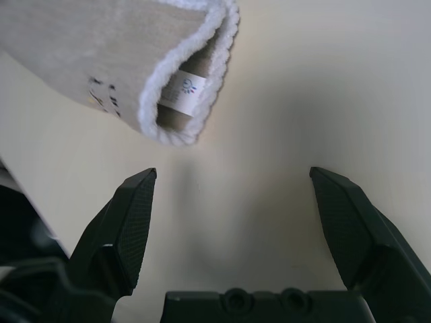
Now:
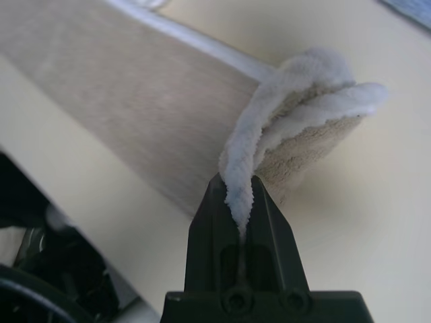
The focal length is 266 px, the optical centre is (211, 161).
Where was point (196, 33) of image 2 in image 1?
out of view
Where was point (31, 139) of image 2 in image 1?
out of view
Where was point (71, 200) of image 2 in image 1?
[9, 135]
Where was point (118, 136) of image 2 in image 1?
[46, 69]
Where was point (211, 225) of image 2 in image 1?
on the gripper
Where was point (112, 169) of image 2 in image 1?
[40, 97]
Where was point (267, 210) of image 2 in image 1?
on the gripper
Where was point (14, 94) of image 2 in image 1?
out of view
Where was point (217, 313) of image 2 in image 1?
on the gripper
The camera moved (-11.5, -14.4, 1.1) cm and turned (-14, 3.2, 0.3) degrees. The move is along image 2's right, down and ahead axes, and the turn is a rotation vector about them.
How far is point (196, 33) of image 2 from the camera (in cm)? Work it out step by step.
Same point in image 1: out of view, so can't triangulate
Depth ≈ 19.6 cm
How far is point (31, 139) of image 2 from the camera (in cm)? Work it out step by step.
Same point in image 1: out of view, so can't triangulate
Depth ≈ 30.2 cm
